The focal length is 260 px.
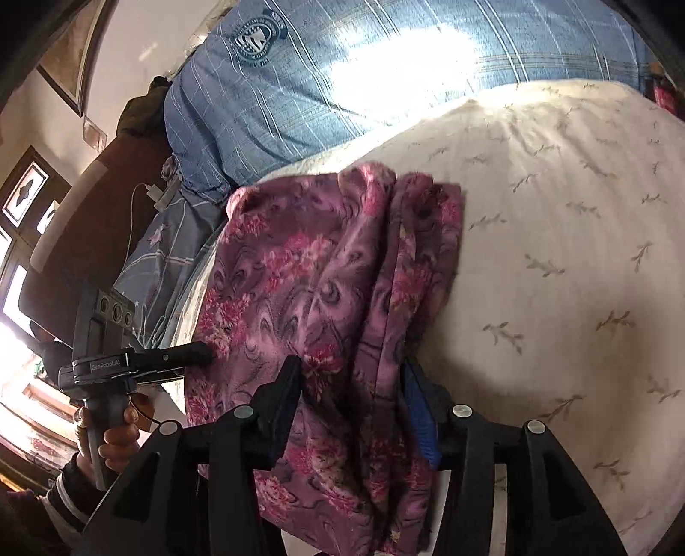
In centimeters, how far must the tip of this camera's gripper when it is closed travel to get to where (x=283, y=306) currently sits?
4.7

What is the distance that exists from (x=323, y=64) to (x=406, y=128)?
0.627 feet

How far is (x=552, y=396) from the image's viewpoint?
0.075 m

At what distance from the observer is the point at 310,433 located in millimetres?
98

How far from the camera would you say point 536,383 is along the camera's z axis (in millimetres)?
82

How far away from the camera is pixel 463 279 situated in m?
0.126

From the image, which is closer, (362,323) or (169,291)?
(362,323)

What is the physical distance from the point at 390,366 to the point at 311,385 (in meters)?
0.034

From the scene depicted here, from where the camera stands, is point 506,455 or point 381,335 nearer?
point 506,455

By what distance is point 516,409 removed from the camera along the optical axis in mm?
82

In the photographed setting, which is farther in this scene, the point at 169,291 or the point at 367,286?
the point at 169,291

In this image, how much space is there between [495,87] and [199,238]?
2.071 ft

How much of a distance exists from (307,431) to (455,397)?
0.218 feet

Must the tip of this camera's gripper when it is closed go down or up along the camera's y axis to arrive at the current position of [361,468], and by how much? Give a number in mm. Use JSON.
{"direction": "down", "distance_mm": 41}

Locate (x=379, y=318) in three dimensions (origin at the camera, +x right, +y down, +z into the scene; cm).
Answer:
(1.5, 1.2, 10.9)

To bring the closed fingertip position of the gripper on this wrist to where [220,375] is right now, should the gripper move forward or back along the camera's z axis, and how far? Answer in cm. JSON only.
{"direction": "forward", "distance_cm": 4.1}

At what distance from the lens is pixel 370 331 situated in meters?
0.109

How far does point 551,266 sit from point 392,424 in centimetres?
10.6

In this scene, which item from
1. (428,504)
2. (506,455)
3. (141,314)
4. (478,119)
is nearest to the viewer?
(506,455)

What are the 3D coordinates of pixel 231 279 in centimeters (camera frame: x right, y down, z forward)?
(-8.5, -0.7, 18.7)

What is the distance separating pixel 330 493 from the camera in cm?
8.9

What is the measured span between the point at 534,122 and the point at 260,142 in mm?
467

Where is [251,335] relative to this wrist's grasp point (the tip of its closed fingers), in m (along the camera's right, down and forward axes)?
(-0.060, -0.006, 0.029)

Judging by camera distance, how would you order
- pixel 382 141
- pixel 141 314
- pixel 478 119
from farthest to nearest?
pixel 141 314, pixel 382 141, pixel 478 119

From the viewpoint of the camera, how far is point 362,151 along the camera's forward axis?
28.2cm

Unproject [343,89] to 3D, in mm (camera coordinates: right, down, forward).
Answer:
(-1, -304, 314)

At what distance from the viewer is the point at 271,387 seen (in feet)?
0.293
